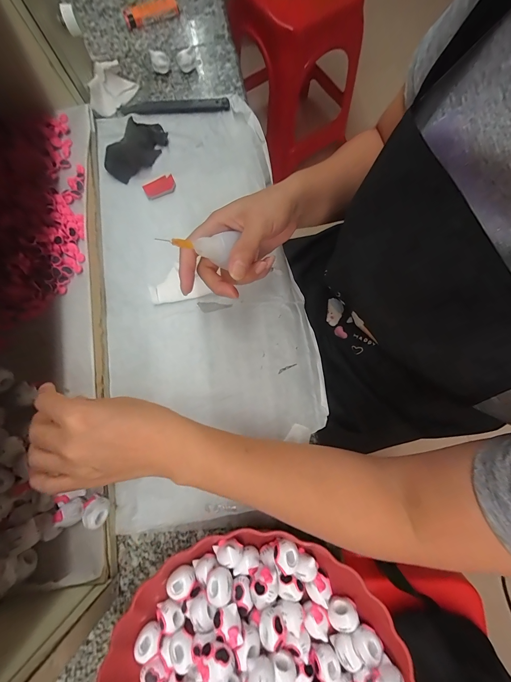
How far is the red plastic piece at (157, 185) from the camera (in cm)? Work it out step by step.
Endpoints: (144, 193), (175, 181)
Physical size ≈ 4.1 cm
Size in pixels = √((175 - 144)² + (193 - 181)²) = 33 px
Focal length ≈ 280 px
Distance = focal length · physical size / size in pixels = 280 · 4.1 / 33 = 34.8 cm
